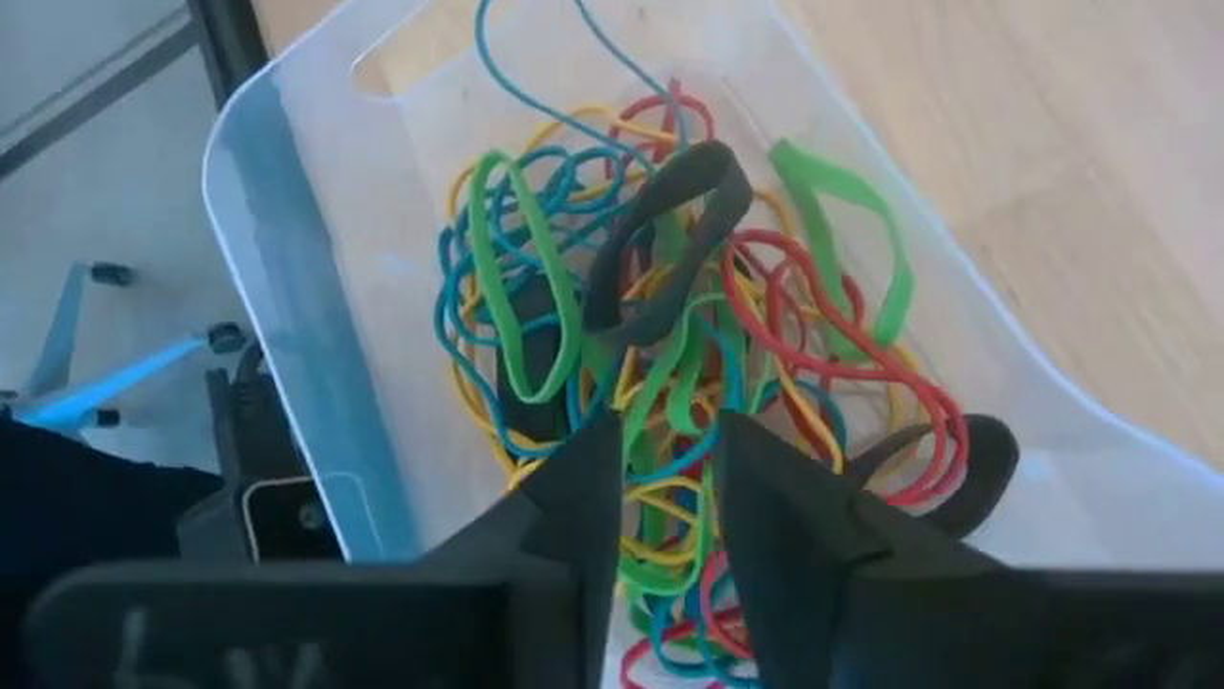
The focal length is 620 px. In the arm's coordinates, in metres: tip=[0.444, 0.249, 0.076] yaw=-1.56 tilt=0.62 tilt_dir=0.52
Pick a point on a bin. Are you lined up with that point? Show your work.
Bin: pixel (287, 288)
Spot straight below the gripper: (703, 449)
Gap right in the image ~ -0.164 m
Gap up in the image ~ 0.061 m
Image right, in the arm's axes = (cos(yaw), sin(yaw)) = (cos(-1.56), sin(-1.56)) = (0.011, -1.000)
Image up, in the arm's axes = (-sin(yaw), cos(yaw)) = (1.000, 0.011)
Move = gap right * image right + gap up * image up = -0.164 * (0.011, -1.000) + 0.061 * (1.000, 0.011) = (0.059, 0.165) m
New position = tip + move = (0.444, 0.249) + (0.059, 0.165) = (0.503, 0.414) m
Distance to move = sqrt(0.059**2 + 0.165**2) = 0.175 m
Lined up (within 0.02 m)? 0.175 >= 0.02, so no
